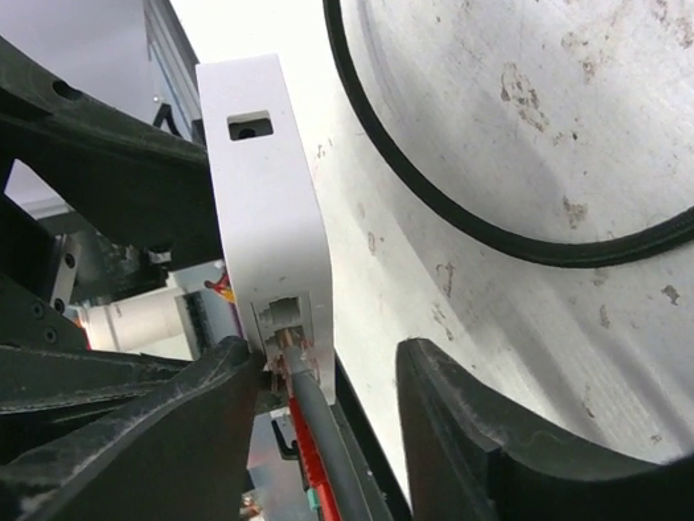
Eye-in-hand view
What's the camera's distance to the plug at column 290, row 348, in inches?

The estimated depth of the plug at column 290, row 348 from the camera is 5.7 in.

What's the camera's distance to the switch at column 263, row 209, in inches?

The switch at column 263, row 209 lies at roughly 4.9 in from the camera.

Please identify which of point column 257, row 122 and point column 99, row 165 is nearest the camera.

From the camera's viewpoint, the closer of point column 257, row 122 and point column 99, row 165 is point column 257, row 122.

